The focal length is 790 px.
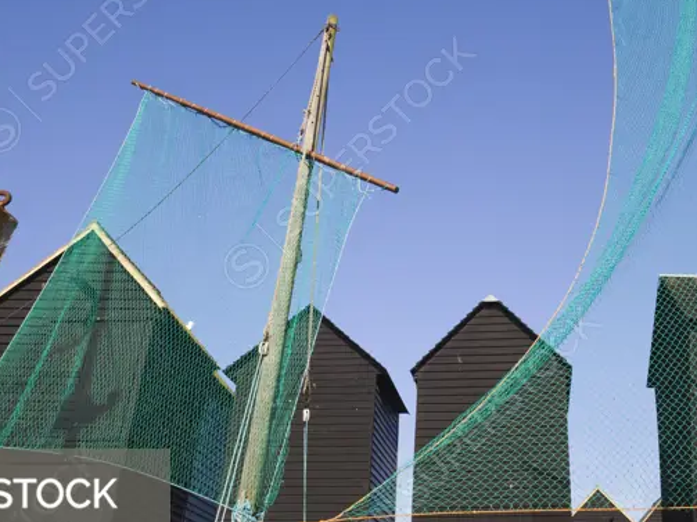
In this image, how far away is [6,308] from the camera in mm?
18350

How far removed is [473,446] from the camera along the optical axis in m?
7.38

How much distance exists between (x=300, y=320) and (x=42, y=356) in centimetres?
394

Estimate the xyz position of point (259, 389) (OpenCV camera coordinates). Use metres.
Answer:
(-1.14, 1.72, 11.23)

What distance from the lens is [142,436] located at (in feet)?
36.3

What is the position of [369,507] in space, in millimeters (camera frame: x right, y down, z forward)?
(222, 2171, 7282)

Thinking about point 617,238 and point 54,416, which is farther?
point 54,416

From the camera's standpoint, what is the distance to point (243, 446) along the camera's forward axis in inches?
440

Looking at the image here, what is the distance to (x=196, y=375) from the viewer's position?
12773mm

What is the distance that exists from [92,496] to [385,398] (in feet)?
39.6

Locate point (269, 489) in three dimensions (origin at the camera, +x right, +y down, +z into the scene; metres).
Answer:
(-0.96, 2.94, 10.87)

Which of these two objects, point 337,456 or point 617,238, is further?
point 337,456

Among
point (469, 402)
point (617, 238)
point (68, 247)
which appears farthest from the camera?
point (469, 402)

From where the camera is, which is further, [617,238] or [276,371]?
[276,371]

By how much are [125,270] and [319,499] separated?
321 inches

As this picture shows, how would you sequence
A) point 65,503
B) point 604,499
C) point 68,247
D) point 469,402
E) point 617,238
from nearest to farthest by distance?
1. point 617,238
2. point 65,503
3. point 68,247
4. point 469,402
5. point 604,499

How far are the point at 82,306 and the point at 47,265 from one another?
799 cm

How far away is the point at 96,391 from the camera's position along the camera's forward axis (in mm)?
10689

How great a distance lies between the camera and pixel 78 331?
10479 mm

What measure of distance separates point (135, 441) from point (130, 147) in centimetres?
390

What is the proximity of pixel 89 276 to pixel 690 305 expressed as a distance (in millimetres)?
8271

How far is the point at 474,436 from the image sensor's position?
289 inches

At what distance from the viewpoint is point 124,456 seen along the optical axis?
420 inches
